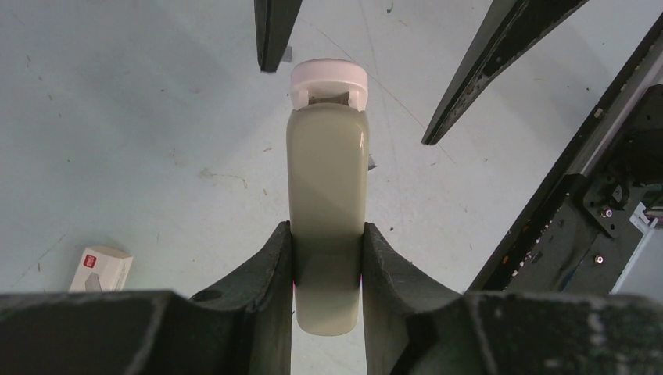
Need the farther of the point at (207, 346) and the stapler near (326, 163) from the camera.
I'd go with the stapler near (326, 163).

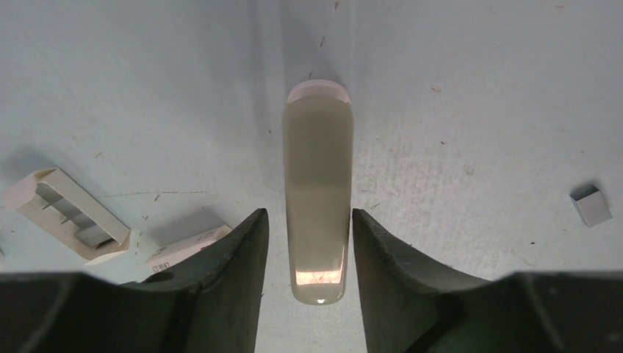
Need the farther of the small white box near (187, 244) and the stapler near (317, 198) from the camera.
I'd go with the small white box.

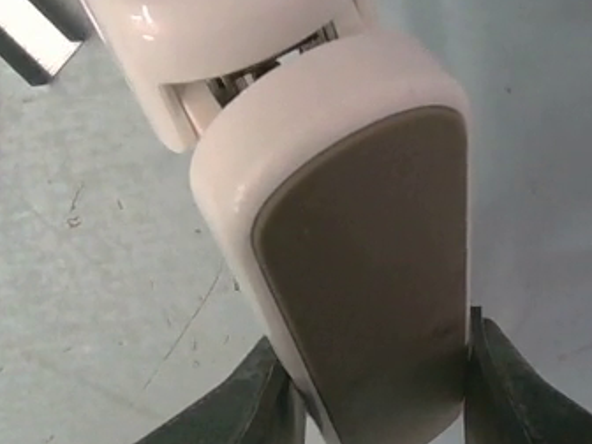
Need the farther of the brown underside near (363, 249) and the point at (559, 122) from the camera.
I'd go with the point at (559, 122).

